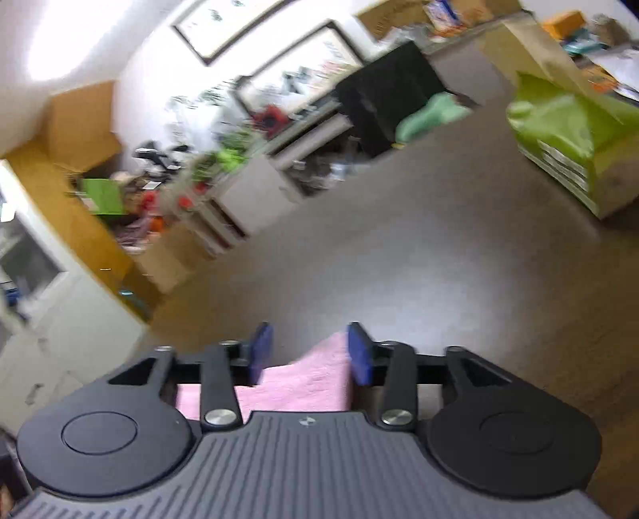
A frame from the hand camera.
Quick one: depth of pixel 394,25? 1.38 metres
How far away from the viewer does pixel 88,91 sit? 1.42 metres
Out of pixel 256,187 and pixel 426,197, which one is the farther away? pixel 256,187
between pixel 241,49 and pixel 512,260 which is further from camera pixel 241,49
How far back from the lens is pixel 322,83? 1.67 metres
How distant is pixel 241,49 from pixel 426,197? 1.97 metres
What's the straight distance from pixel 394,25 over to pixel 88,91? 2.15 metres
